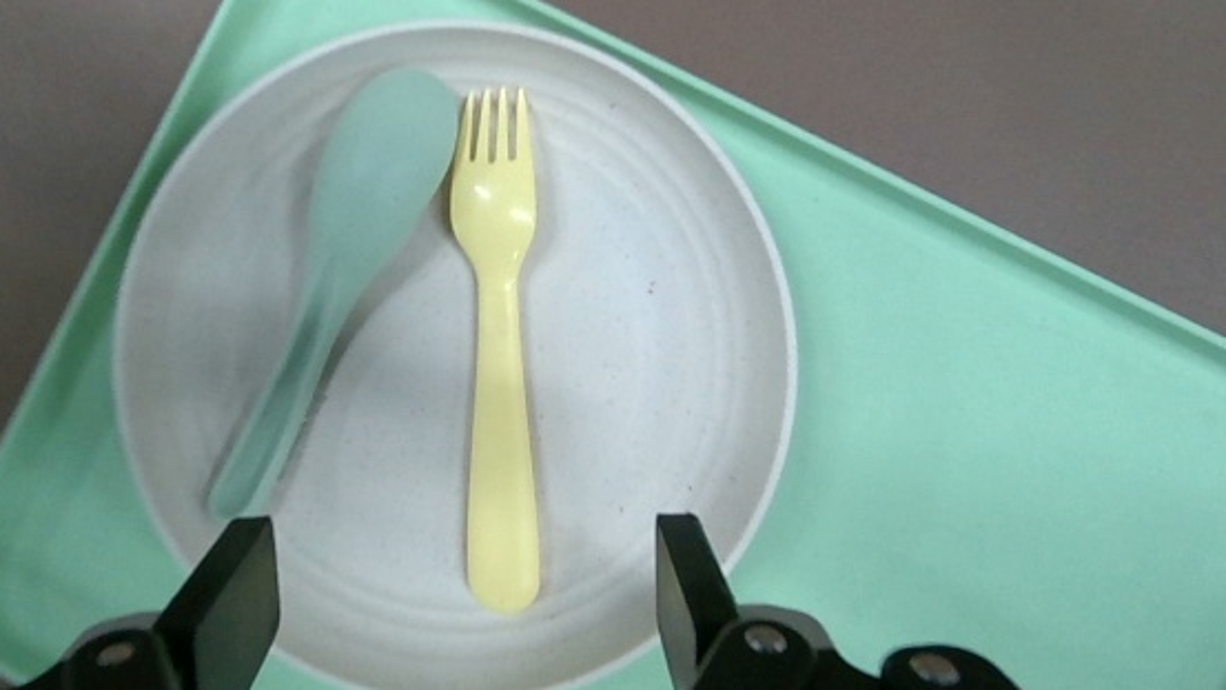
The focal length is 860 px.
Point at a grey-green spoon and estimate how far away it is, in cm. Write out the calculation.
Pixel: (386, 158)
Endpoints: (211, 508), (428, 73)
Size in the image = sqrt((428 - 211)^2 + (508 - 73)^2) = 486 px
True size ≈ 14.4 cm
Depth = focal length * true size / size in the image = 860 * 14.4 / 486 = 25.5 cm
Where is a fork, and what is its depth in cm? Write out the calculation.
Pixel: (495, 169)
Endpoints: (491, 89), (498, 611)
Size in the image = sqrt((498 - 491)^2 + (611 - 89)^2) = 522 px
True size ≈ 15.7 cm
Depth = focal length * true size / size in the image = 860 * 15.7 / 522 = 25.9 cm
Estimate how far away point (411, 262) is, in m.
0.265
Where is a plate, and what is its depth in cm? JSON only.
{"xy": [661, 347], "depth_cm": 26.4}
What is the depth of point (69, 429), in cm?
26.7
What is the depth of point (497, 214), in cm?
25.4
